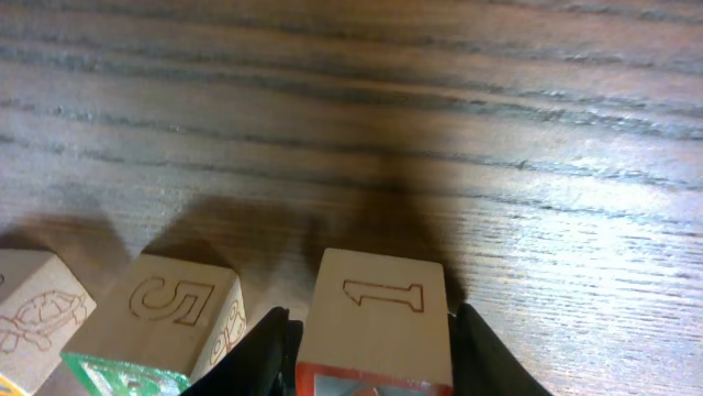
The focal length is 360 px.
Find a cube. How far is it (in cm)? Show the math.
Pixel: (375, 345)
Edges: (307, 322), (447, 322)
Size in the image = 447 - 307 = 140 px
True size ≈ 2.9 cm
Depth = focal length × true size / size in the image = 360 × 2.9 / 140 = 7.5 cm
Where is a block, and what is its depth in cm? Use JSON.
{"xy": [157, 334], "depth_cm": 8.3}
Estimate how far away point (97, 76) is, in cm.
7.1
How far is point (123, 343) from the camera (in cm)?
8.1
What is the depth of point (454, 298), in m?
0.096
